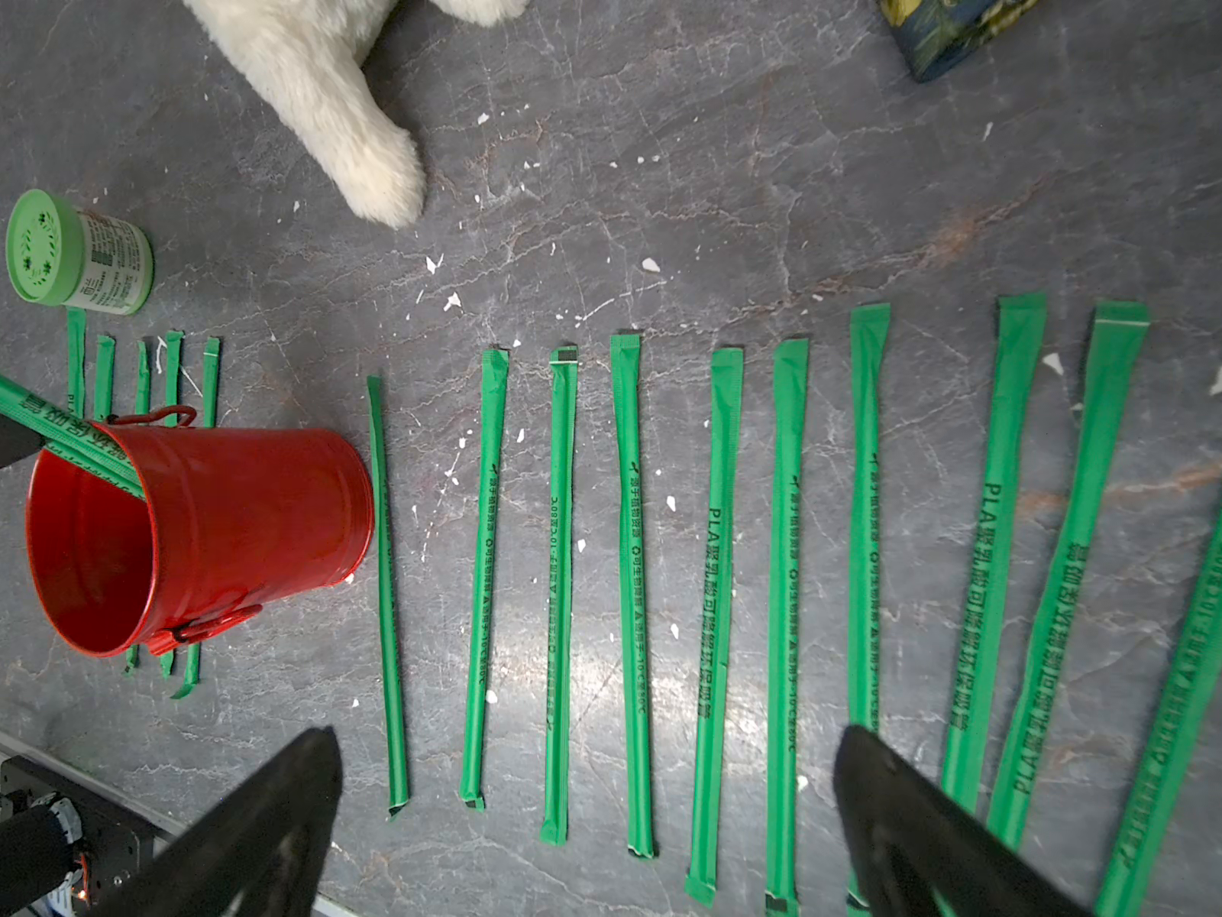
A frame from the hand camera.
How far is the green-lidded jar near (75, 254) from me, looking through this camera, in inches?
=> roughly 12.9 inches
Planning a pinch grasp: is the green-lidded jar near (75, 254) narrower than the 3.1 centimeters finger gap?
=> no
